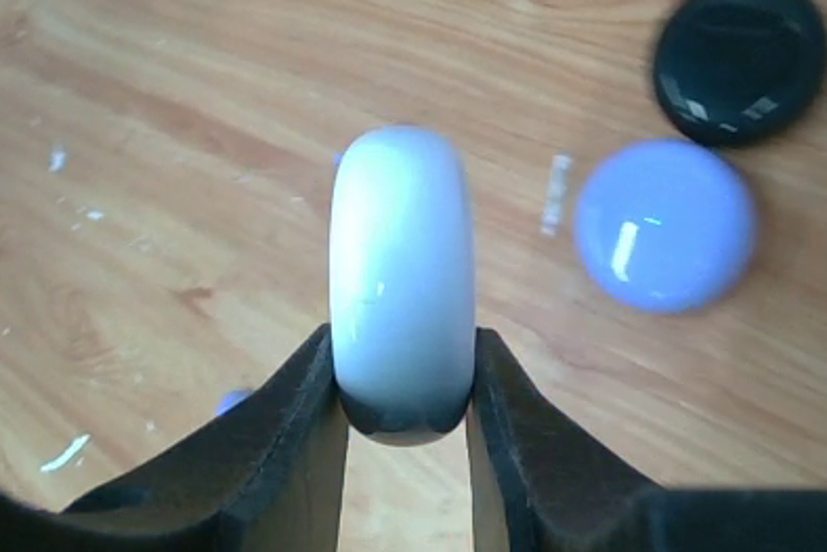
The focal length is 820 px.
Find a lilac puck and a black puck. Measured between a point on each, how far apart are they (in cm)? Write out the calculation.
Lilac puck: pixel (664, 217), depth ~ 22.1 cm
Black puck: pixel (741, 49), depth ~ 21.9 cm
Difference in the image plane ~ 4.9 cm
Depth difference = 22.1 - 21.9 = 0.2 cm
Total distance = sqrt(difference in the image plane**2 + depth difference**2) = sqrt(4.9**2 + 0.2**2) = 4.9 cm
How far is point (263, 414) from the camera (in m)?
0.101
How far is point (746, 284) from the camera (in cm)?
22.9
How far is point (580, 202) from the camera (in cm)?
23.7
